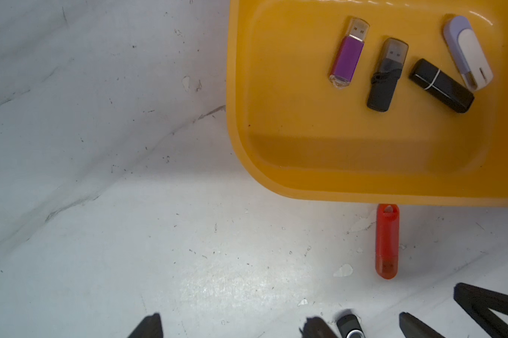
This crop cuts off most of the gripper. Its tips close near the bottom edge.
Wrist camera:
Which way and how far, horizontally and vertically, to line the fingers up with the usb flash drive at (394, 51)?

right: 5.1 in and up: 3.5 in

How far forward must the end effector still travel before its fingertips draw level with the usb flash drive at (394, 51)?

around 6.6 in

